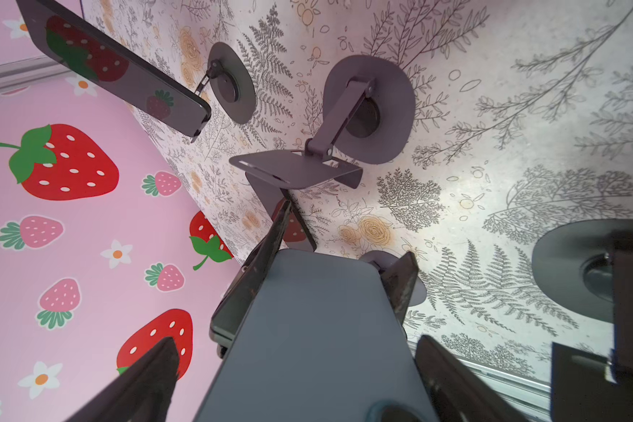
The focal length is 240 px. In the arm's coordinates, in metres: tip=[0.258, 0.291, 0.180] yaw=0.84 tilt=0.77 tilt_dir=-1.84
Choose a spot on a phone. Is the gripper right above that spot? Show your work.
Phone: pixel (62, 35)
Spot straight below the gripper: (444, 158)
Error right in the picture ≈ -0.282 m
Error up in the picture ≈ 0.060 m
Picture right, in the arm's axes = (cos(yaw), sin(yaw)) = (cos(0.84), sin(0.84)) = (0.667, 0.745)
Picture up, in the arm's axes = (-sin(yaw), cos(yaw)) = (-0.745, 0.667)
Move = error right · picture right + error up · picture up = -0.282 · (0.667, 0.745) + 0.060 · (-0.745, 0.667) = (-0.233, -0.170) m
Target = tip + move = (0.258, 0.291) + (-0.233, -0.170) = (0.025, 0.121) m
Length of the move = √((-0.233)² + (-0.170)²) = 0.288 m
Lined up (within 0.02 m)? 0.288 ≥ 0.02, so no
